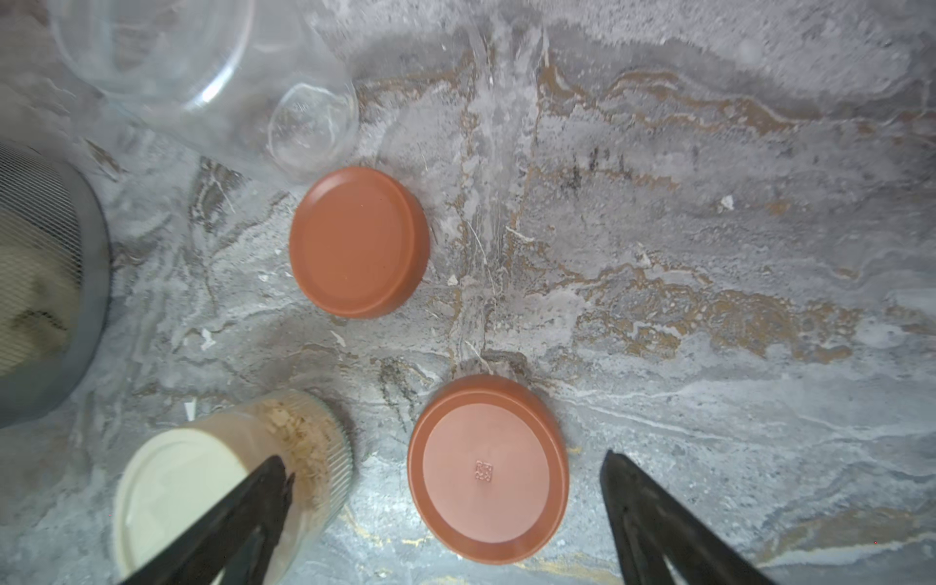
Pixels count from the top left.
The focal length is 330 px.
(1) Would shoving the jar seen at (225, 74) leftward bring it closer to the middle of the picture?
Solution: No.
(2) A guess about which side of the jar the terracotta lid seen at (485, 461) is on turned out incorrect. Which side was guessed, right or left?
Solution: Left.
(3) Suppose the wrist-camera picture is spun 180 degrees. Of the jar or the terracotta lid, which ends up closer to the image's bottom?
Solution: The jar.
